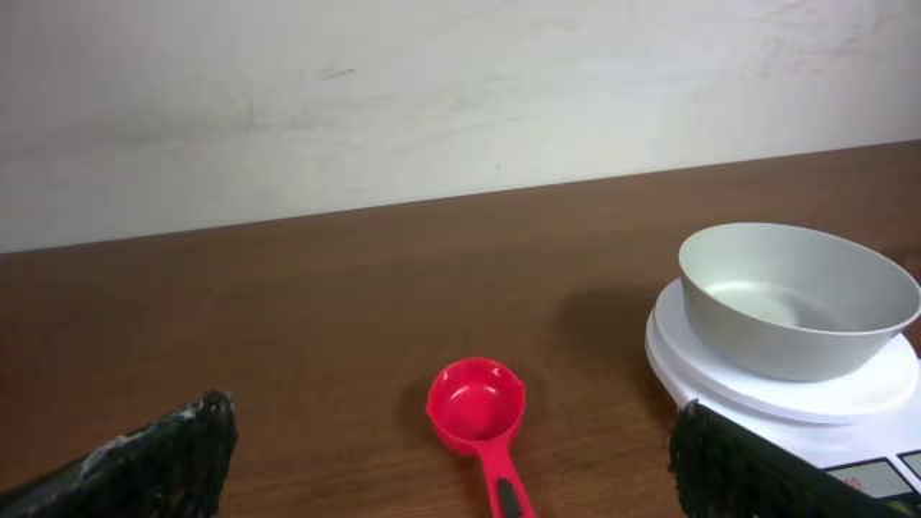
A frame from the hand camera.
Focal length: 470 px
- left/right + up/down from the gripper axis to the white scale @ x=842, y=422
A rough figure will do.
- Right: 21 cm, then down: 12 cm.
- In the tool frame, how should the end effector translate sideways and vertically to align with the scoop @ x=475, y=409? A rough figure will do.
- Right: 1 cm, then down: 15 cm.
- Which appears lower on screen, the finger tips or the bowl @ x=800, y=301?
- The finger tips.
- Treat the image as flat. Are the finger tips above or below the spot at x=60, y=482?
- Above.
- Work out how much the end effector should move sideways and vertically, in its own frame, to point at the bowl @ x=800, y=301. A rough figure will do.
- Right: 23 cm, then down: 9 cm.
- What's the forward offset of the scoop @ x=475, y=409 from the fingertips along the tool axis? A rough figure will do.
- 16 cm.
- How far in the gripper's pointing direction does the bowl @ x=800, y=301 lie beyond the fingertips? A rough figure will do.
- 20 cm.
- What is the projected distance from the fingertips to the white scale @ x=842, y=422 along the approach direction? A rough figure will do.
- 11 cm.
